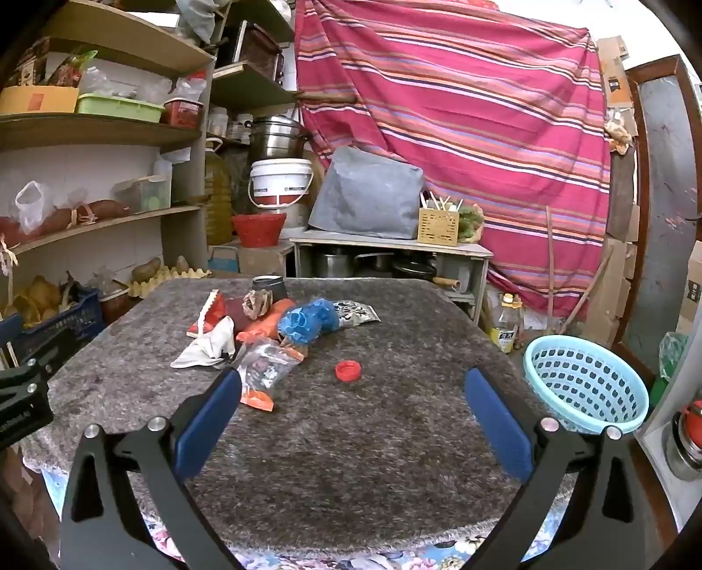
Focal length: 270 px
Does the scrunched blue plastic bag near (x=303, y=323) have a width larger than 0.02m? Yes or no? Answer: yes
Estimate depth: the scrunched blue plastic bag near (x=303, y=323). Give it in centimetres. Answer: 32.5cm.
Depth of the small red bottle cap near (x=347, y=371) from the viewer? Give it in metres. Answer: That's 0.329m.
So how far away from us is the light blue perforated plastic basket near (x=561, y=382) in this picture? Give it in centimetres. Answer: 39.0cm from the camera.
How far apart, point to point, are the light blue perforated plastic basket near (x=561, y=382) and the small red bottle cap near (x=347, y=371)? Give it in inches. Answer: I get 17.0in.
